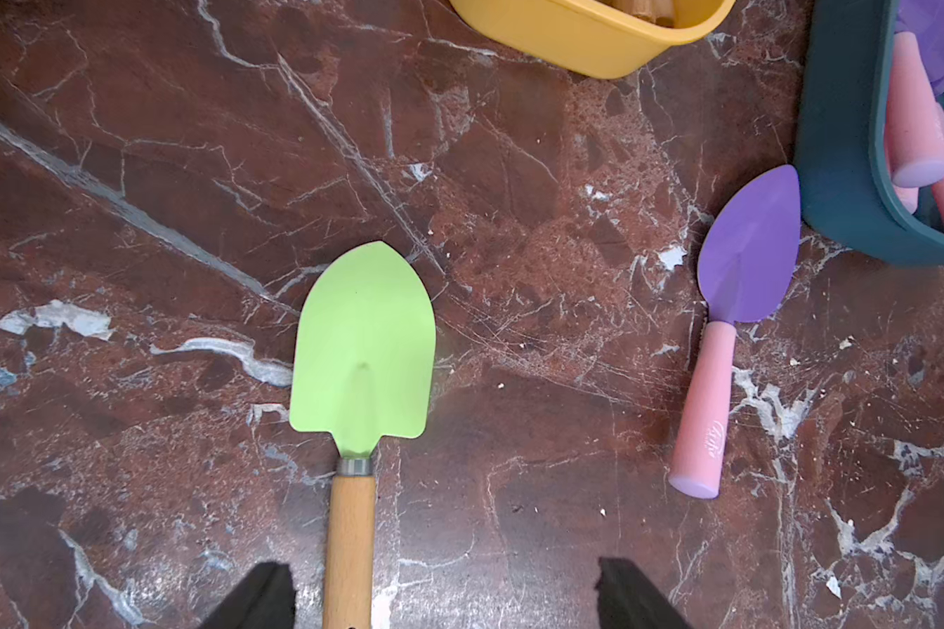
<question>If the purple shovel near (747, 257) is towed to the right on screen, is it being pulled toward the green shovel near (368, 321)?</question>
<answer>no</answer>
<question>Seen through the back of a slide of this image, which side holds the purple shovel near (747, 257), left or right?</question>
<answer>left</answer>
